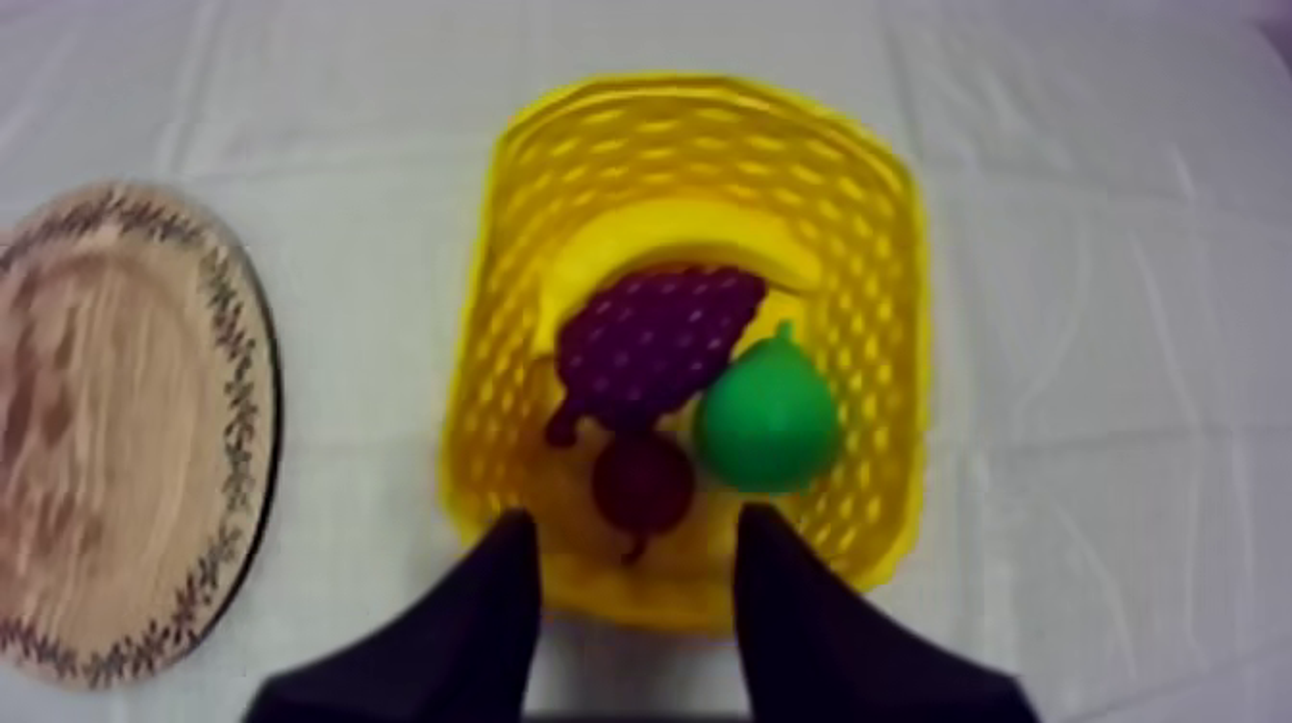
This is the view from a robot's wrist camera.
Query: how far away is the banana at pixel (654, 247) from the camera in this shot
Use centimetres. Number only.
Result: 35.3
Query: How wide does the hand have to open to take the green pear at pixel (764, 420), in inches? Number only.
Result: 2.6
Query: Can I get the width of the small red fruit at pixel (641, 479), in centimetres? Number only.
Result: 4.8
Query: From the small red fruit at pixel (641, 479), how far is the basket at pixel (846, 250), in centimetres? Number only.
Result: 14.7
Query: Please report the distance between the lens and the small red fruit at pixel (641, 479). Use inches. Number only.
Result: 13.3
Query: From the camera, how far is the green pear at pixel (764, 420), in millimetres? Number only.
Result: 314
